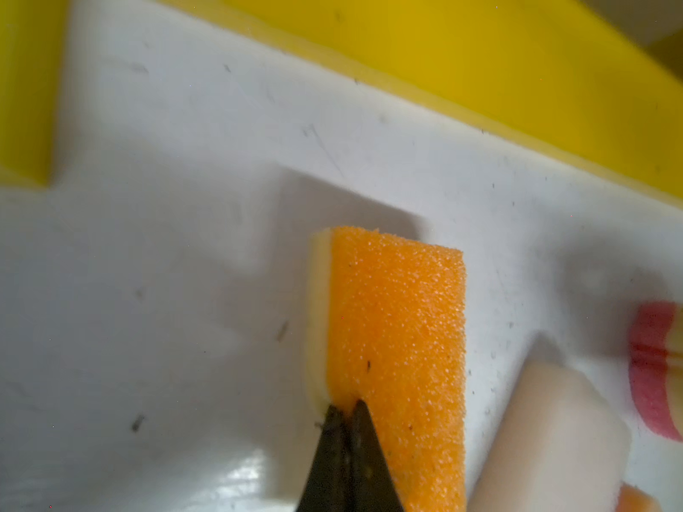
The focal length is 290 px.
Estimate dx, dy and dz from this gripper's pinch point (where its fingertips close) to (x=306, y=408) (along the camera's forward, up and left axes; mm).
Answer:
(27, -11, 15)

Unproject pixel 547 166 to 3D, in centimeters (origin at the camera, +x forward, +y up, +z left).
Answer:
(19.4, 5.7, -14.1)

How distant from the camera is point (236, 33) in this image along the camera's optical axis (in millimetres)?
115

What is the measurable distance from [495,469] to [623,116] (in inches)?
10.19

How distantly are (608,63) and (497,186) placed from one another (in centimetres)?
15.2

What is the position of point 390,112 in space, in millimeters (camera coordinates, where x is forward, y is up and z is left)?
(144, 68, -25)

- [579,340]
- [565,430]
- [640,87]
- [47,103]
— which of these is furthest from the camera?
[640,87]

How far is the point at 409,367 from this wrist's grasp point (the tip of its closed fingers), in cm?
2.8

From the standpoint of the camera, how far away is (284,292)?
0.393ft

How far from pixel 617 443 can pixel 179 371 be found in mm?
240

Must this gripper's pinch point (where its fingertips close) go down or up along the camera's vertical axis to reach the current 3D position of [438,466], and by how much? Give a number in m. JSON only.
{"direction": "down", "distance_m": 0.024}

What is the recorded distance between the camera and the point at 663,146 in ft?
0.799

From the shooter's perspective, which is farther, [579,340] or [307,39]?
[579,340]

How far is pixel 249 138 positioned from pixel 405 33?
3.58 inches

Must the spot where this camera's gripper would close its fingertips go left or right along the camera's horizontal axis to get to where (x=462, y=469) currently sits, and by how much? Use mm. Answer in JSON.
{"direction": "right", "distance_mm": 47}

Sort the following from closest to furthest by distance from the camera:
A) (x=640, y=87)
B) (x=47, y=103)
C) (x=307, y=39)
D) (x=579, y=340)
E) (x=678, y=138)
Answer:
(x=47, y=103) < (x=307, y=39) < (x=579, y=340) < (x=640, y=87) < (x=678, y=138)

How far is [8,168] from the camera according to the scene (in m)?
0.076

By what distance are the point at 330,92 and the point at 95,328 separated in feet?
0.408

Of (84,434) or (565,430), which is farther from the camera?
(565,430)

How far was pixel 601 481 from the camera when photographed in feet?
0.528

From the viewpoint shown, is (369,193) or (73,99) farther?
(369,193)

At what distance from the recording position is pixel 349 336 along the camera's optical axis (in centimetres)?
9.3

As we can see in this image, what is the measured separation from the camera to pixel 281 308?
0.119 m

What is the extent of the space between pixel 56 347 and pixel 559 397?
0.220 m

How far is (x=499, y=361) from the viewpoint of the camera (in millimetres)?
167

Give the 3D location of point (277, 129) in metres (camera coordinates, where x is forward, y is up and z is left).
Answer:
(0.120, 0.050, 0.027)

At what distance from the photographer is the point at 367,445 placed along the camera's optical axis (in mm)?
74
